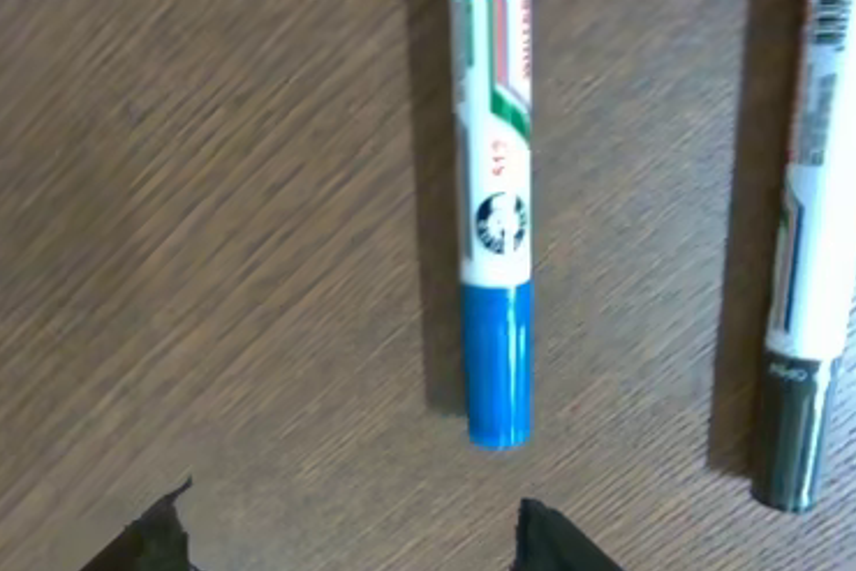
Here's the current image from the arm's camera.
Input: If this photo were rotated 90 degrees clockwise, would the blue-capped marker at (491, 132) be above or below the black-capped marker at (827, 158)?
Output: above
Input: If the black-capped marker at (827, 158) stays put and the blue-capped marker at (491, 132) is nudged sideways toward it, is the blue-capped marker at (491, 132) nudged left or right?
Output: right
